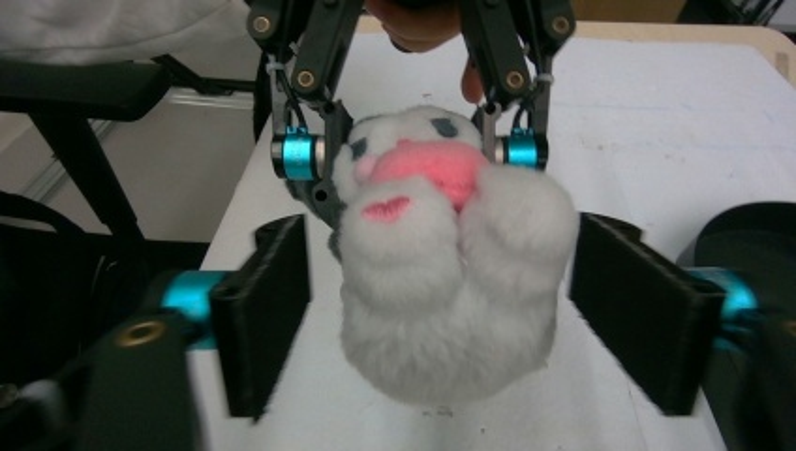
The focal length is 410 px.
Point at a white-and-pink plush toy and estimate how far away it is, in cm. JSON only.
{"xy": [457, 230], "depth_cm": 7.6}
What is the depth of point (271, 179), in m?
0.323
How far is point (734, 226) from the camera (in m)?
0.277
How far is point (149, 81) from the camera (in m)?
0.443
